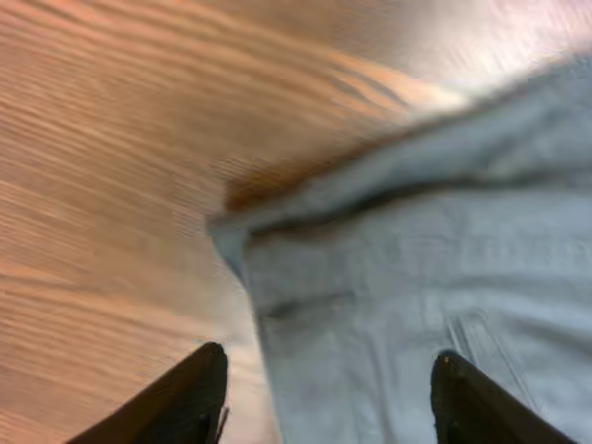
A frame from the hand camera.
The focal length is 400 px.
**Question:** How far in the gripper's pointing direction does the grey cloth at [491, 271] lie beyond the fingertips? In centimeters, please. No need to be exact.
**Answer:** 10

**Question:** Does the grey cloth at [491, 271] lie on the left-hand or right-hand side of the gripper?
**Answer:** right

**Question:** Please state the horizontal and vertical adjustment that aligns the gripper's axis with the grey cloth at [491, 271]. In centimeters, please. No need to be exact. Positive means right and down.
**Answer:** (8, 4)

